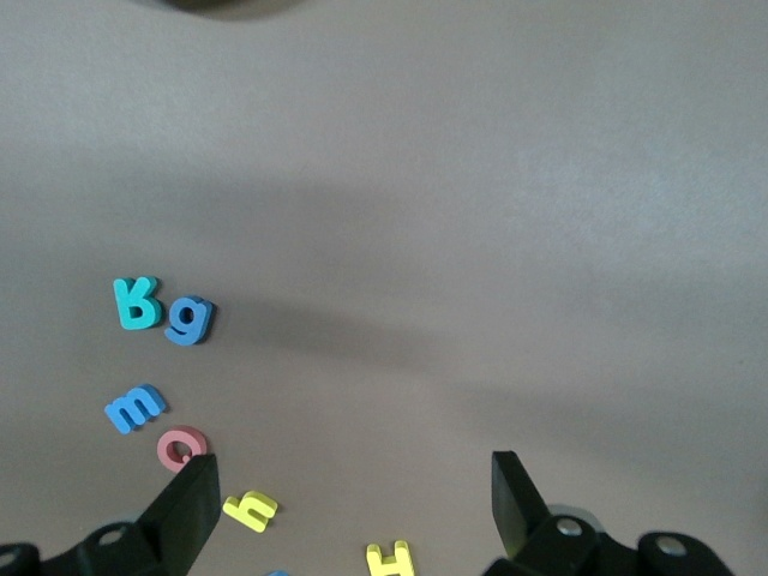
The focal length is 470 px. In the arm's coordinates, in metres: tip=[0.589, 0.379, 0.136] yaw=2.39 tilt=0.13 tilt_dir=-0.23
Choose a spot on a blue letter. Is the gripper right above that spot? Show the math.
Blue letter: pixel (190, 311)
Going straight down, the gripper lands at: (391, 344)
Gap right in the image ≈ -0.133 m
Gap up in the image ≈ 0.021 m
Image right, in the arm's axes = (cos(yaw), sin(yaw)) = (cos(2.39), sin(2.39)) = (-0.731, 0.683)
Image up, in the arm's axes = (-sin(yaw), cos(yaw)) = (-0.683, -0.731)
Move = gap right × image right + gap up × image up = -0.133 × (-0.731, 0.683) + 0.021 × (-0.683, -0.731) = (0.083, -0.106) m
Goal = tip + move = (0.589, 0.379) + (0.083, -0.106) = (0.672, 0.273) m
Length of the move = √(0.083² + (-0.106)²) = 0.135 m
Lined up (within 0.02 m)? 0.135 ≥ 0.02, so no
